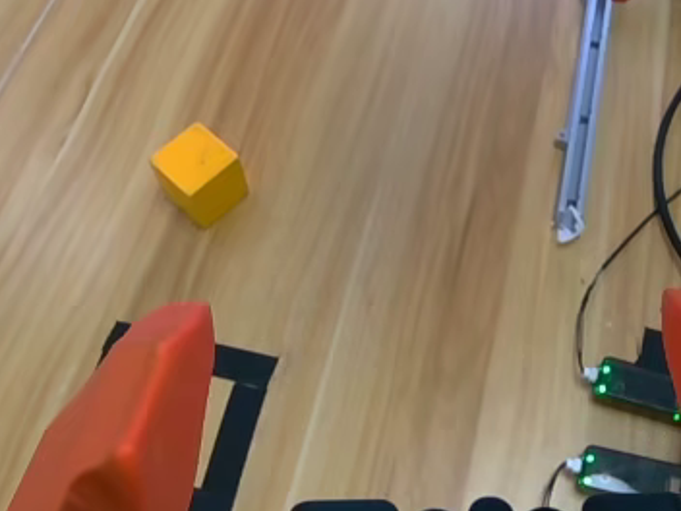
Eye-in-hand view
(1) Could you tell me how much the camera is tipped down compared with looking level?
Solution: approx. 61°
